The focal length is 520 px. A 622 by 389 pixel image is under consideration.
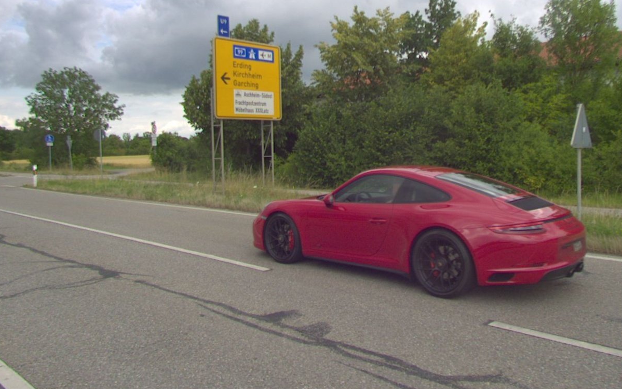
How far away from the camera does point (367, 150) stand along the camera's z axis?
19.2 meters

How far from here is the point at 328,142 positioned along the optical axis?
2111 centimetres

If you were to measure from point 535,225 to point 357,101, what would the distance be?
18541mm

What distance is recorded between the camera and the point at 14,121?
144ft

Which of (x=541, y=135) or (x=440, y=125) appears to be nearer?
(x=541, y=135)

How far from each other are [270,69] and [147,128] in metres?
20.8

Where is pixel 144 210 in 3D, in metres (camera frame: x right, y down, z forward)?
(-4.34, 0.37, 13.87)

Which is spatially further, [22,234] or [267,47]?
[267,47]

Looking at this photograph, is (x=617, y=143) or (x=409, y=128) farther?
(x=409, y=128)

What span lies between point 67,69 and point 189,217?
39.4 metres

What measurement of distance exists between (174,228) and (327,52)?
578 inches

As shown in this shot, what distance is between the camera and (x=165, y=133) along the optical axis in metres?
35.1

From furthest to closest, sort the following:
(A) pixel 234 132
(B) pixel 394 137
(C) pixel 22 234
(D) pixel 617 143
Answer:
1. (A) pixel 234 132
2. (B) pixel 394 137
3. (D) pixel 617 143
4. (C) pixel 22 234

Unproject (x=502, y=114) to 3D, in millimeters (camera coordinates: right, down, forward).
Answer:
(6236, -2508, 16374)

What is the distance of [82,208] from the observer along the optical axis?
47.4 feet

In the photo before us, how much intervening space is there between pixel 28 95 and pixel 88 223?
39622 mm

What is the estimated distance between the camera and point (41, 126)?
46.1 meters

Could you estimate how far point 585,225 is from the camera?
4.30 metres

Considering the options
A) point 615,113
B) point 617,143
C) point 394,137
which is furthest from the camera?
point 394,137

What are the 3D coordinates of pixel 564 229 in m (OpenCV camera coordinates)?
(2.17, 0.29, 4.36)

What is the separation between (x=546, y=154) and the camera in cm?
1528

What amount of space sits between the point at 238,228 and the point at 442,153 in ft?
33.3

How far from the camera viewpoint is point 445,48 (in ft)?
75.8
